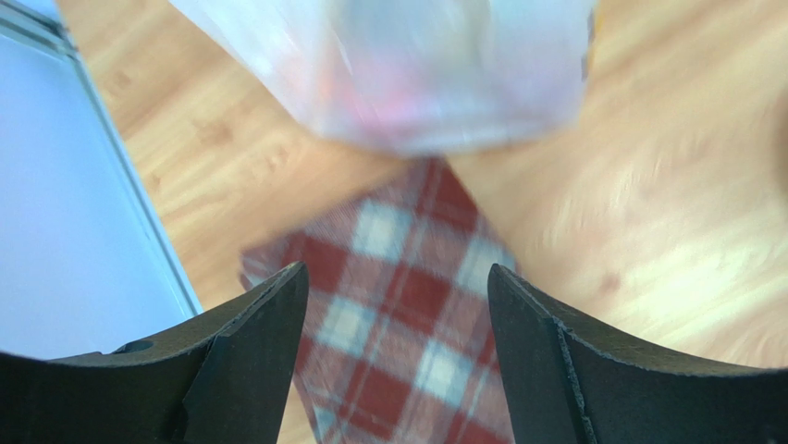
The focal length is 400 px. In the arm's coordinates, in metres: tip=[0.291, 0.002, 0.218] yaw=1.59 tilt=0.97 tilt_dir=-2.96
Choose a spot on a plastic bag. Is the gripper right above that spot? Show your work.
Plastic bag: pixel (412, 78)
Going straight down, the gripper lands at: (450, 264)
Gap right in the picture ≈ -0.020 m
Gap up in the picture ≈ 0.129 m
Picture right, in the arm's axes = (cos(yaw), sin(yaw)) = (cos(1.59), sin(1.59)) = (-0.019, 1.000)
Picture up, in the arm's axes = (-sin(yaw), cos(yaw)) = (-1.000, -0.019)
Move = gap right × picture right + gap up × picture up = -0.020 × (-0.019, 1.000) + 0.129 × (-1.000, -0.019) = (-0.129, -0.022) m
Target = tip + move = (0.291, 0.002) + (-0.129, -0.022) = (0.162, -0.020) m
Distance to move = √((-0.129)² + (-0.022)²) = 0.131 m
Lined up (within 0.02 m)? 0.131 ≥ 0.02, so no
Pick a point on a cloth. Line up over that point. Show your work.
Cloth: pixel (398, 376)
Going straight down, the gripper lands at: (450, 264)
Gap right in the picture ≈ -0.044 m
Gap up in the picture ≈ -0.094 m
Picture right, in the arm's axes = (cos(yaw), sin(yaw)) = (cos(1.59), sin(1.59)) = (-0.019, 1.000)
Picture up, in the arm's axes = (-sin(yaw), cos(yaw)) = (-1.000, -0.019)
Move = gap right × picture right + gap up × picture up = -0.044 × (-0.019, 1.000) + (-0.094) × (-1.000, -0.019) = (0.095, -0.042) m
Target = tip + move = (0.291, 0.002) + (0.095, -0.042) = (0.386, -0.040) m
Distance to move = √(0.095² + (-0.042)²) = 0.104 m
Lined up to begin with (within 0.02 m)? 0.104 ≥ 0.02, so no
